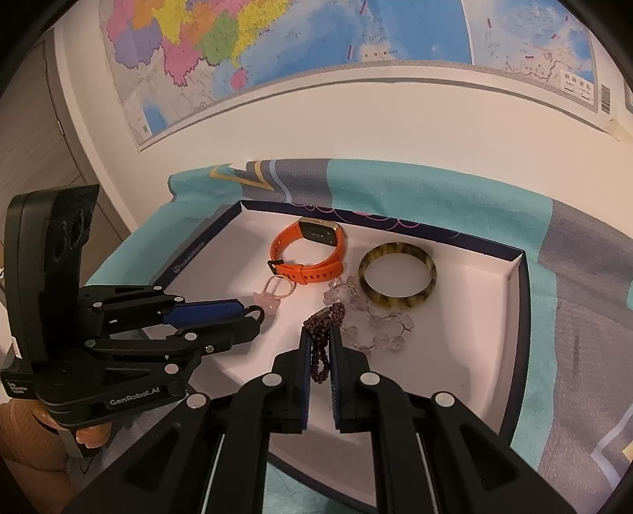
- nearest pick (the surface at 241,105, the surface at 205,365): The surface at 205,365.
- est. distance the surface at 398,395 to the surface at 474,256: 15cm.
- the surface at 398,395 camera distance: 7cm.
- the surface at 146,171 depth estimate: 57cm.
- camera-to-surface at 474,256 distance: 16cm.
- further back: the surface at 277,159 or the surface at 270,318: The surface at 277,159.
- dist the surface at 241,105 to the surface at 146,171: 52cm.
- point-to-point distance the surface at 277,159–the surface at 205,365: 27cm.
